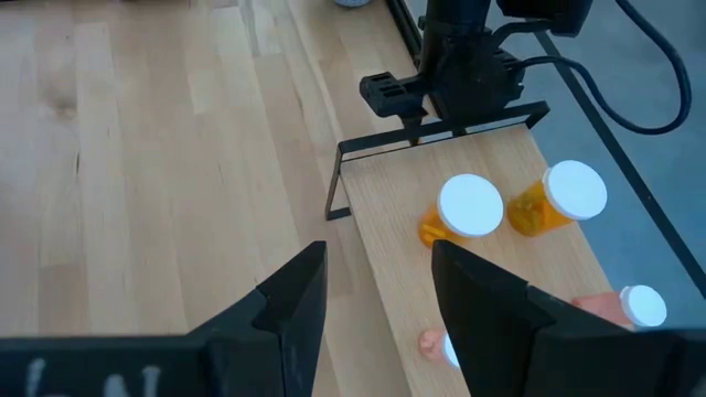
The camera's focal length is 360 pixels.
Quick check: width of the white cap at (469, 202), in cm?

I'd estimate 4.5 centimetres.

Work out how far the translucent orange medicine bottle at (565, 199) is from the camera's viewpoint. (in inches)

Looks like 10.2 inches.

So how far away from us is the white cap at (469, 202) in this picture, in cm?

Roughly 24.7 centimetres.

